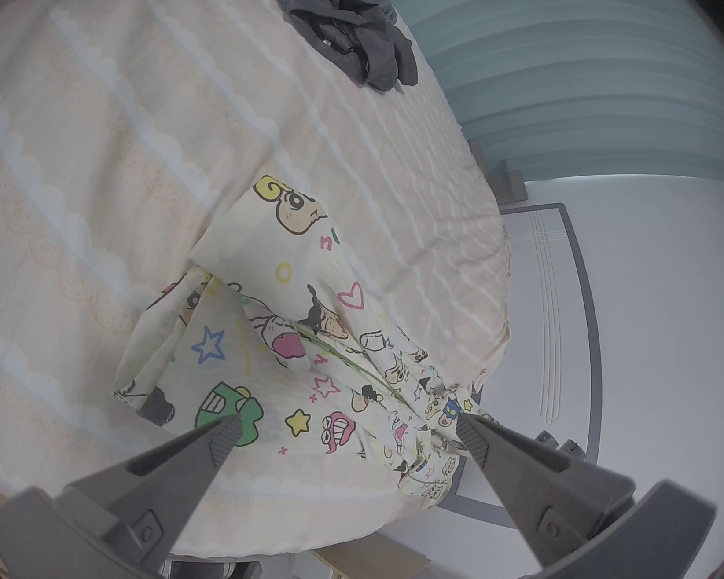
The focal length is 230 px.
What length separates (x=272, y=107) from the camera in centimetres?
16.4

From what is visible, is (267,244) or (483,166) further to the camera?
(483,166)

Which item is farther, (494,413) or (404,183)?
(494,413)

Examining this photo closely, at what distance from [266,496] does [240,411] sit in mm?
90

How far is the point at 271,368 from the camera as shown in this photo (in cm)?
14.8

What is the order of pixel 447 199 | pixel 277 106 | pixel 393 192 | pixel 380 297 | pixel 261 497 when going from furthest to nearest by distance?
pixel 447 199 > pixel 393 192 > pixel 380 297 > pixel 277 106 > pixel 261 497

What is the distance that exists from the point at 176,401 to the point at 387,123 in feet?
1.43

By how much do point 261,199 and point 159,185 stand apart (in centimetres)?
7.1

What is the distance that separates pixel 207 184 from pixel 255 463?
203 millimetres

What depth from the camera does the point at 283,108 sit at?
0.17m

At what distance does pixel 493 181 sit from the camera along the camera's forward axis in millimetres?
1313

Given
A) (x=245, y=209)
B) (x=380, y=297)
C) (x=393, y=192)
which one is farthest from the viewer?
(x=393, y=192)

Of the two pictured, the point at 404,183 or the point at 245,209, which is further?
the point at 404,183

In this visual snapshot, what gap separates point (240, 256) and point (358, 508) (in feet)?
1.08

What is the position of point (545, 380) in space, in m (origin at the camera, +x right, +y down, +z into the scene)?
(0.639, 0.300, 0.629)

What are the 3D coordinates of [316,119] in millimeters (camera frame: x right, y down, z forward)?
(-45, -178, 206)

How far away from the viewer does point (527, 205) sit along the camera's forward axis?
114.2 centimetres

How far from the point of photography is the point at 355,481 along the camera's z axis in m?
0.22

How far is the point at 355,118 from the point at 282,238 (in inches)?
9.65

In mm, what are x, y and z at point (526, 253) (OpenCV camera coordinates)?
(789, -185, 967)

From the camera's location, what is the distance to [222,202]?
0.442 ft

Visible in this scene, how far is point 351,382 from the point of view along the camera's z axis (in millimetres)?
200

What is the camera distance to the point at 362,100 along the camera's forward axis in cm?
28.0
